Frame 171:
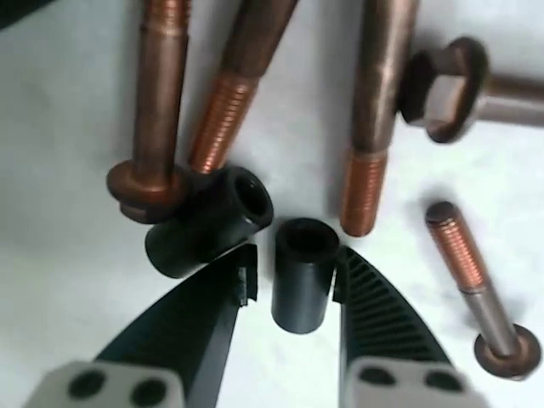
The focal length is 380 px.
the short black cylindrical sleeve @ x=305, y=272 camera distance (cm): 11.0
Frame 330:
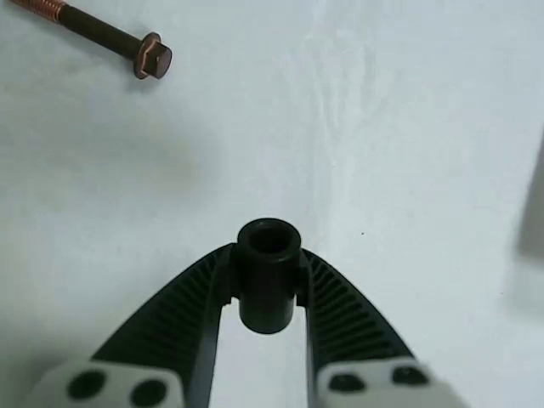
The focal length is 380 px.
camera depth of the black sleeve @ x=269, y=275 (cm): 12.0
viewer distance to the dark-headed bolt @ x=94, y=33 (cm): 16.0
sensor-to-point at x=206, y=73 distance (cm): 17.4
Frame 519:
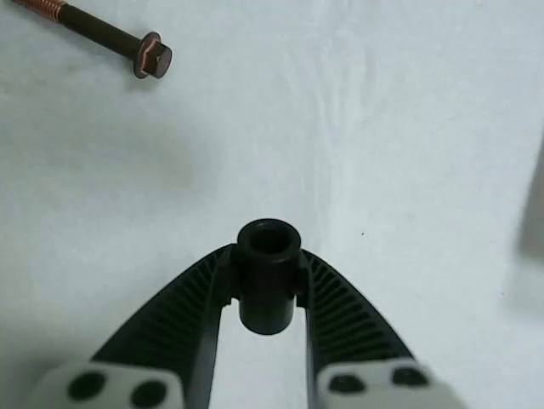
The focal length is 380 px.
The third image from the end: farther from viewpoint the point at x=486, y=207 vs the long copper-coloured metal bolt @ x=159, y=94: point at x=486, y=207
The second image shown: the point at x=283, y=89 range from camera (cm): 17.7
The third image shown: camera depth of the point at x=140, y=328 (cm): 9.2
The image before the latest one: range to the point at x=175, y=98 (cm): 17.6
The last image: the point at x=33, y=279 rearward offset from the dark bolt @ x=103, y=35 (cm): 2.8
